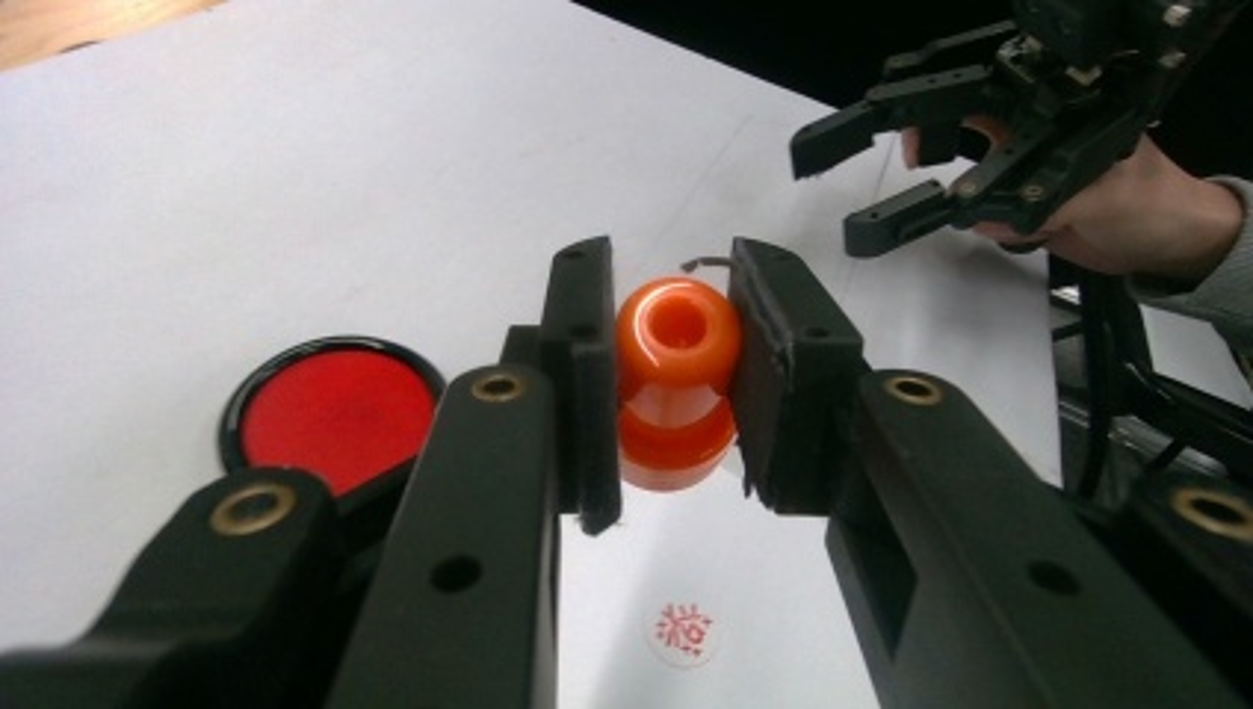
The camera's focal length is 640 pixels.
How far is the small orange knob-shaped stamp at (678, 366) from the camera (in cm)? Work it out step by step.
Real span ≈ 3.6 cm
Endpoints: (678, 279), (678, 488)
Span in the image = 488 − 279 = 209 px
Distance = focal length × real span / span in the image = 640 × 3.6 / 209 = 11.0 cm
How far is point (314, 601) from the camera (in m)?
0.057
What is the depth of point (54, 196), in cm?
25.1
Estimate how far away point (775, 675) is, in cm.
18.6
